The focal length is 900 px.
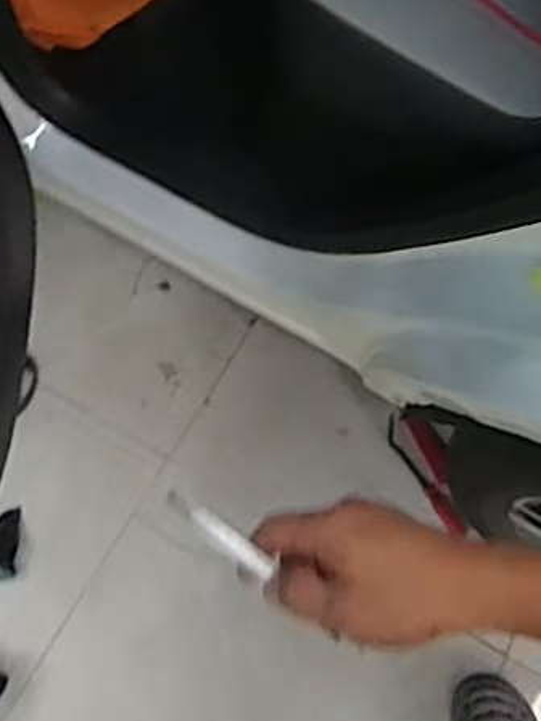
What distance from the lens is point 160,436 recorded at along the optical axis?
1.585 meters

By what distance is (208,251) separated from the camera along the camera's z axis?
1.226m

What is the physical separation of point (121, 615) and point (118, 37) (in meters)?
0.883

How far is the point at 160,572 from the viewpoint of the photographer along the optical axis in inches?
58.66

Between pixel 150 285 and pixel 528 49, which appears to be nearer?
pixel 528 49

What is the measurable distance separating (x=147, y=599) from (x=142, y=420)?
0.960ft

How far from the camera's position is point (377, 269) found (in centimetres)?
100.0

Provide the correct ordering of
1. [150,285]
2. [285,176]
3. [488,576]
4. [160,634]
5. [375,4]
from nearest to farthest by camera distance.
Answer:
[488,576] < [375,4] < [285,176] < [160,634] < [150,285]

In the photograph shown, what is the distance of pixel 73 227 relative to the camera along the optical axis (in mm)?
1616

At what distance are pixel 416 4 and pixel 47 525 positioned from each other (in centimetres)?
103.9

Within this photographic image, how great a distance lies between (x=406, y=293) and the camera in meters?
0.976

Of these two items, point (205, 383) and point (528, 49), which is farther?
point (205, 383)

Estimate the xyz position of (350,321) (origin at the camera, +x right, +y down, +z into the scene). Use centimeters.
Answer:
(9.8, -5.1, 109.9)

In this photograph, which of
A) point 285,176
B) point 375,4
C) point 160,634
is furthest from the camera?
point 160,634

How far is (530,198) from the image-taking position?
82.9 cm

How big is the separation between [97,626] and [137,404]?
358 mm

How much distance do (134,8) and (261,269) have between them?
46.7 cm

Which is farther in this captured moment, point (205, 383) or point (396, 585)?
point (205, 383)

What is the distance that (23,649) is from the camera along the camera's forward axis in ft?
4.861

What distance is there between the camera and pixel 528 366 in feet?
2.502

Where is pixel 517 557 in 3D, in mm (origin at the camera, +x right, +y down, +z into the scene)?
(124, 96, 459)

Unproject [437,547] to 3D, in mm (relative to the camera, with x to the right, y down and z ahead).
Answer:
(85, 92, 467)

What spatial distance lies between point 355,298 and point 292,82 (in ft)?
0.854
